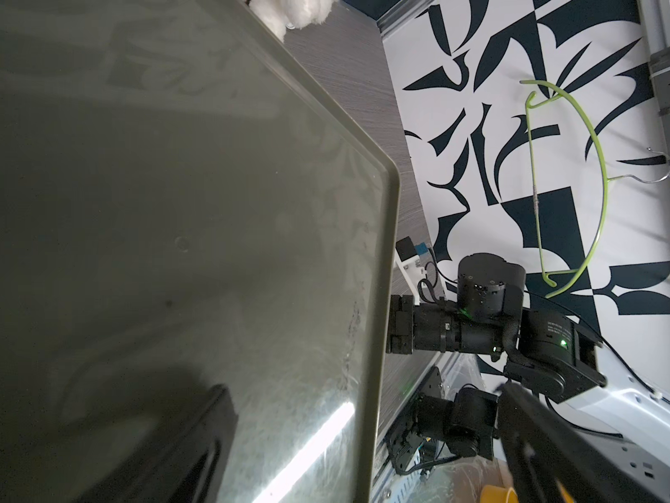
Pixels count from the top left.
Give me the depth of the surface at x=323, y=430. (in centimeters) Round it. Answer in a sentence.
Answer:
I'd say 13 cm.
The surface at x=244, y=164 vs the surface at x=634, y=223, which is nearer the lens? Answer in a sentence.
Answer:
The surface at x=244, y=164 is the nearer one.
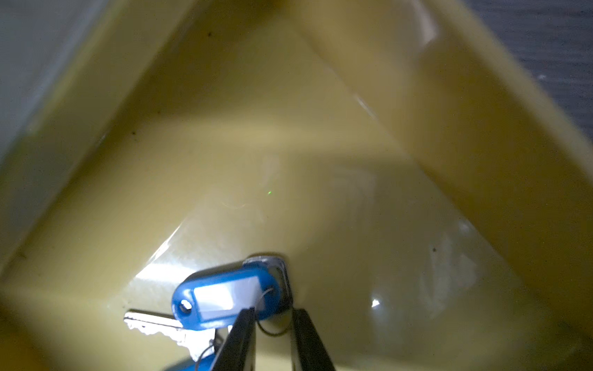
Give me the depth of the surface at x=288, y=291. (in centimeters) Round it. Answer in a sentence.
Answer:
I'd say 10 cm.
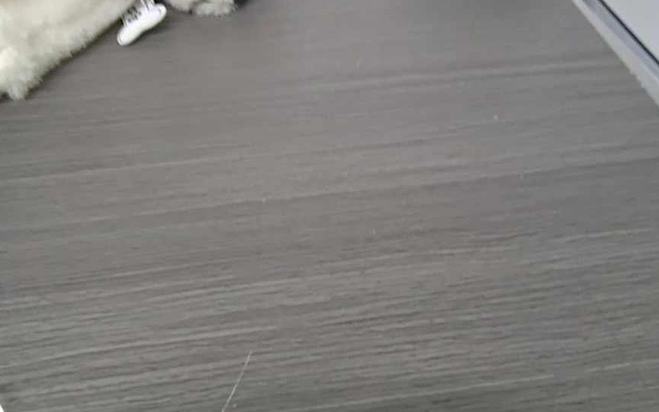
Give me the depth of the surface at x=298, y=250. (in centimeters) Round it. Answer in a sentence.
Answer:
I'd say 23 cm.
